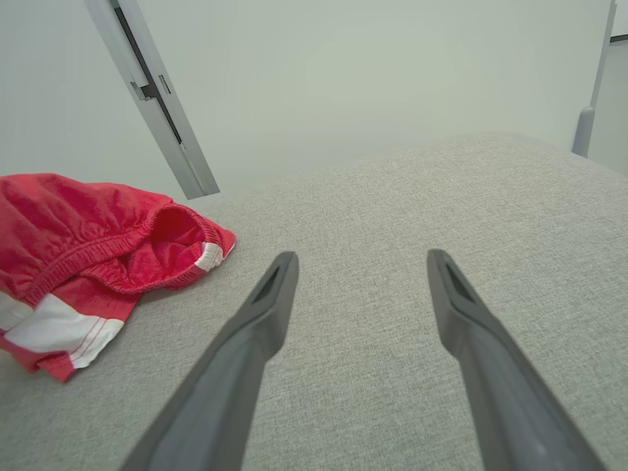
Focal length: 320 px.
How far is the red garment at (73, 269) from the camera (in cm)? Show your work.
Real span: about 13.8 cm
Edges: (47, 371), (95, 184)
Span in the image = sqrt((95 - 47)^2 + (371 - 184)^2) = 193 px
Distance from the camera = focal length * real span / span in the image = 320 * 13.8 / 193 = 22.9 cm
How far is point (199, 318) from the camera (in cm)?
23.6
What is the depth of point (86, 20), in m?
0.533
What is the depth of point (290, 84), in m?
0.644
